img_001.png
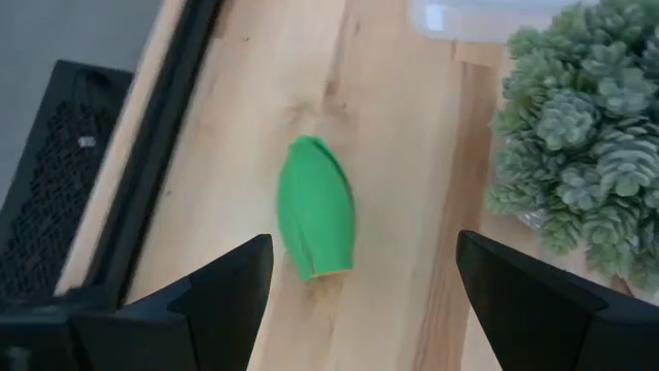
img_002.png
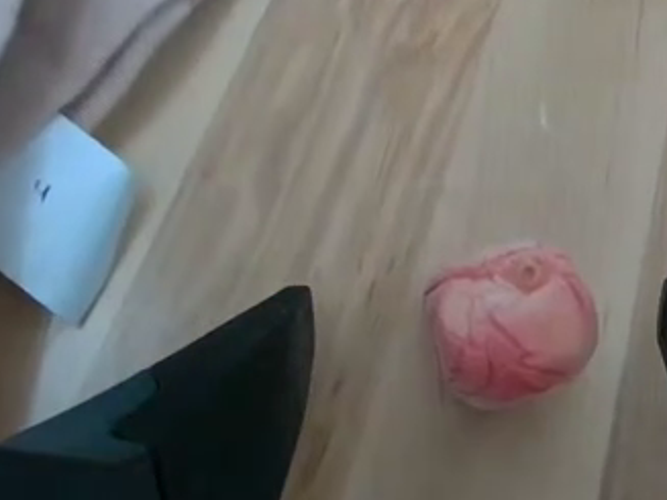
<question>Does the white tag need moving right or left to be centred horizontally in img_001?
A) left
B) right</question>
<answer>A)</answer>
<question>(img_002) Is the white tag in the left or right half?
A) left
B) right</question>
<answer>A)</answer>
